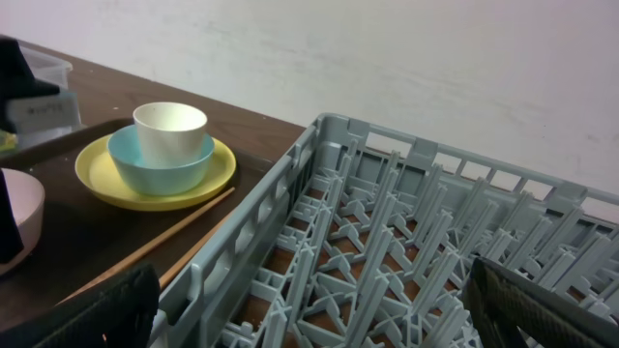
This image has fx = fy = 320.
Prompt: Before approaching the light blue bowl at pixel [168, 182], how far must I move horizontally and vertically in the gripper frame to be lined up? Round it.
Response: Shift 16 centimetres left and 8 centimetres down.

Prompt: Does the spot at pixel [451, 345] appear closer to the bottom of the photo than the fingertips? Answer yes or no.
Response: Yes.

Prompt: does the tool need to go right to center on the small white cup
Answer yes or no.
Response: No

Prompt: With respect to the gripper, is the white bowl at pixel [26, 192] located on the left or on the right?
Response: I'd say left.

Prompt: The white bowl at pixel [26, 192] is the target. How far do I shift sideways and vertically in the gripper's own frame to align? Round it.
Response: Move 26 centimetres left and 6 centimetres down.

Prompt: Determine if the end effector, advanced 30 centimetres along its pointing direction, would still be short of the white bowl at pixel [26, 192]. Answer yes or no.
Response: No

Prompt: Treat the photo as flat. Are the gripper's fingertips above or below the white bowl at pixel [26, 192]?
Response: In the photo, the gripper's fingertips are below the white bowl at pixel [26, 192].

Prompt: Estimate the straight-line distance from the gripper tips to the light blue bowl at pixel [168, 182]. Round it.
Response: 30 centimetres in a straight line.

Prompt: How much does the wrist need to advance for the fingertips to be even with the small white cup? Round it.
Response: 29 centimetres ahead.

